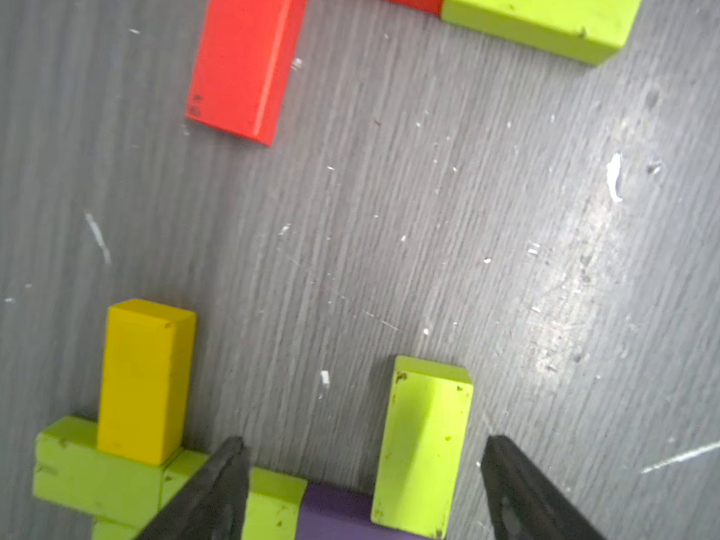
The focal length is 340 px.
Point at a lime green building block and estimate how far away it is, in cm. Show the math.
Pixel: (108, 486)
Edge pixels: (35, 450), (160, 490)
Size in pixels = √((160 − 35)² + (490 − 450)²) = 131 px
Physical size ≈ 6.0 cm
Depth = focal length × physical size / size in pixels = 340 × 6.0 / 131 = 15.6 cm
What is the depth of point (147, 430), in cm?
14.4
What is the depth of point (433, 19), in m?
0.13
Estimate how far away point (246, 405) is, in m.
0.15
